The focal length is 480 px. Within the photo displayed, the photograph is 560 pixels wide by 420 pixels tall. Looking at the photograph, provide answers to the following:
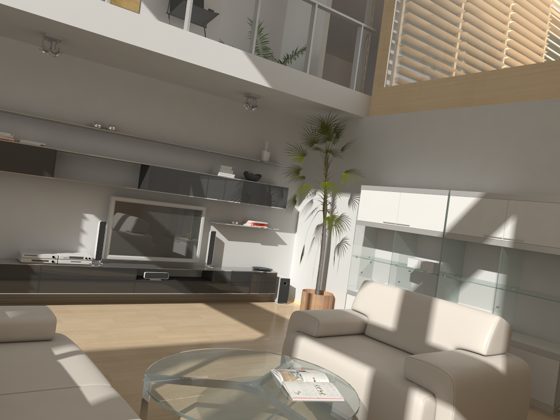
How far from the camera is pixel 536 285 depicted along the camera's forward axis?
4.44 meters

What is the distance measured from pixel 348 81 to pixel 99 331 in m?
10.1

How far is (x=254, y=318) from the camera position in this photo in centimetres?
583

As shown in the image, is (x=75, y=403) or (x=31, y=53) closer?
(x=75, y=403)

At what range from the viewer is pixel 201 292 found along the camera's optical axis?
20.1 feet

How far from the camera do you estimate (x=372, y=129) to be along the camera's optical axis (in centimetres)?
627

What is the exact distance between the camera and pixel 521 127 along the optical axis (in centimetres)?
470

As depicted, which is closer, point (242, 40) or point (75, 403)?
point (75, 403)

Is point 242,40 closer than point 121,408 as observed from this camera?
No

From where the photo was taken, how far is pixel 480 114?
199 inches

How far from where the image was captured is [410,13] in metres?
6.10

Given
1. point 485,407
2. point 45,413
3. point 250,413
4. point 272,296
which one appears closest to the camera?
point 45,413

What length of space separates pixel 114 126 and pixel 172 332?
239 cm

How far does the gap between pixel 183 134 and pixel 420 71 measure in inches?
119

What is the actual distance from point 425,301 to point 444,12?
3.74 meters

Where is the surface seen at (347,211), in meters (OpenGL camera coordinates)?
(0.90, -0.03, -6.49)

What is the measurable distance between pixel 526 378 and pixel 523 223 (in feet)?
4.87

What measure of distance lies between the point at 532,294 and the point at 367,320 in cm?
148

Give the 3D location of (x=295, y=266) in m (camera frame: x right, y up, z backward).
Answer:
(0.23, -0.84, -7.25)

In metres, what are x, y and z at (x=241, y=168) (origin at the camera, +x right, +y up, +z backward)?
(-0.52, 0.58, -6.67)

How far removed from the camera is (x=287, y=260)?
728 centimetres

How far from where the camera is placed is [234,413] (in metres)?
2.30

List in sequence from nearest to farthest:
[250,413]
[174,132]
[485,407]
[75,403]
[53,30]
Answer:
1. [75,403]
2. [250,413]
3. [485,407]
4. [53,30]
5. [174,132]
